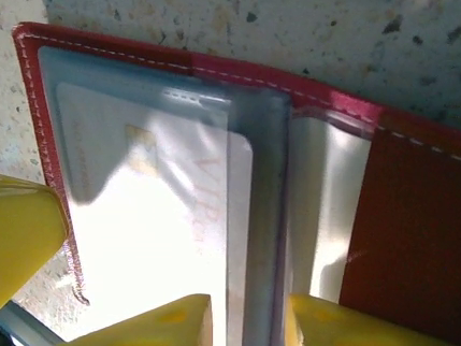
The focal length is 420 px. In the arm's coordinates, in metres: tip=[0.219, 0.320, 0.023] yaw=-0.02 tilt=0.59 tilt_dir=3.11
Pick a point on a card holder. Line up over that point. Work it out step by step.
Card holder: at (442, 232)
Spot straight below the gripper: (253, 309)
Error right in the image: about 0.033 m
Error up in the image: about 0.032 m
Image right, in the arm's axes = (cos(yaw), sin(yaw)) = (cos(-0.02), sin(-0.02)) = (1.000, -0.020)
Image up, in the arm's axes = (-sin(yaw), cos(yaw)) = (0.020, 1.000)
Move = error right * image right + error up * image up = 0.033 * (1.000, -0.020) + 0.032 * (0.020, 1.000) = (0.034, 0.031) m
Goal = tip + move = (0.219, 0.320) + (0.034, 0.031) = (0.253, 0.351) m
Distance to move = sqrt(0.034^2 + 0.031^2) = 0.046 m
Lined up to begin with (within 0.02 m)? 0.046 >= 0.02, so no
